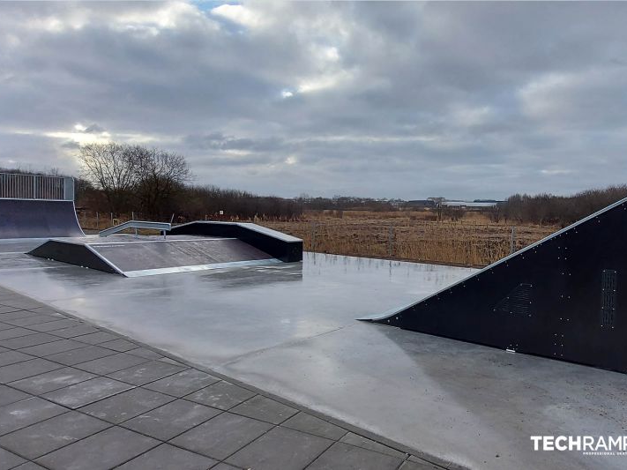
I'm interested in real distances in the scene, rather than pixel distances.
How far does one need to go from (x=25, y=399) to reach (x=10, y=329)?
2482mm

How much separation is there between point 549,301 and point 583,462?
220 cm

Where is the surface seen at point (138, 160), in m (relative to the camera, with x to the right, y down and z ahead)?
(-14.27, -6.06, 38.53)

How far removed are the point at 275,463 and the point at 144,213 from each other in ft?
119

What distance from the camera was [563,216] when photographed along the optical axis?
95.9ft

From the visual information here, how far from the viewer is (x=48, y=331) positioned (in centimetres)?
563

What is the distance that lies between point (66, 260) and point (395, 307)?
29.1 ft

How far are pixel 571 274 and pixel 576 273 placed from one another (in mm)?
41

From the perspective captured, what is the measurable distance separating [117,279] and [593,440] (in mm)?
8869

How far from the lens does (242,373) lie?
172 inches

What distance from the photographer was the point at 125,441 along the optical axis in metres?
3.01

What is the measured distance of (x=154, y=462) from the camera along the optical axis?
2.77 m

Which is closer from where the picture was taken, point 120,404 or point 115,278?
point 120,404

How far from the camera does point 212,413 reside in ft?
11.4

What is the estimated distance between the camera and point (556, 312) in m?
4.85

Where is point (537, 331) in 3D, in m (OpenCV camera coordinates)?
(2.37, 1.02, 5.01)

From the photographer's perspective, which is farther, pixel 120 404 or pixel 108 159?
pixel 108 159

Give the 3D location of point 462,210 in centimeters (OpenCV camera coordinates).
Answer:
(1593, -264, 5054)

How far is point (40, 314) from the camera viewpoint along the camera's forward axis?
6.45 m

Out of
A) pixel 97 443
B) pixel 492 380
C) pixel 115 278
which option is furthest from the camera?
pixel 115 278

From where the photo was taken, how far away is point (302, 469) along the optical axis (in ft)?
8.91

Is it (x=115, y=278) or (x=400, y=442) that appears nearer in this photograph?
(x=400, y=442)

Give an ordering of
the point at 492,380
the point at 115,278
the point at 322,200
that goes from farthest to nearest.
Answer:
the point at 322,200
the point at 115,278
the point at 492,380
